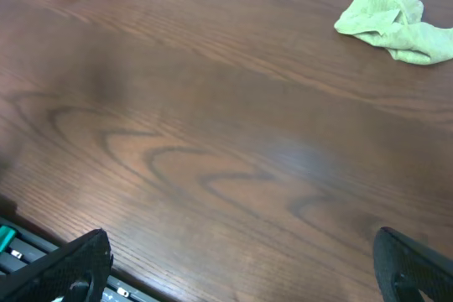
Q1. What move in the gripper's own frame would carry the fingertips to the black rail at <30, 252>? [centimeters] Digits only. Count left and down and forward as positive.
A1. (27.5, 20.0, 19.4)

